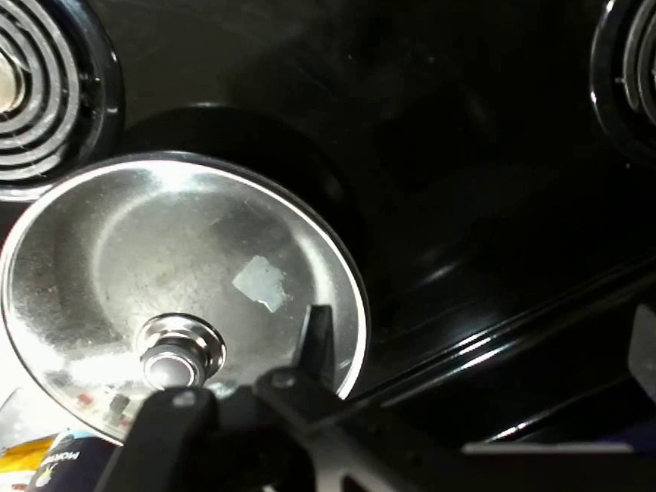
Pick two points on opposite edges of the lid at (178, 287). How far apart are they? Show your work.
True span ≈ 25.6 cm
Endpoints: (4, 322), (347, 254)
Apparent span = √((347 - 4)² + (322 - 254)²) = 350 px
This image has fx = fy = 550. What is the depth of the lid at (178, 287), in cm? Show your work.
Depth = focal length · true span / apparent span = 550 · 25.6 / 350 = 40.2 cm
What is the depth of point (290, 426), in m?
0.102
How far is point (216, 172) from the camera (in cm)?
35.5
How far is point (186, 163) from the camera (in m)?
0.351
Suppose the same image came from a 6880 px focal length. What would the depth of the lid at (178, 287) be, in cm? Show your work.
Depth = focal length · true span / apparent span = 6880 · 25.6 / 350 = 503.2 cm
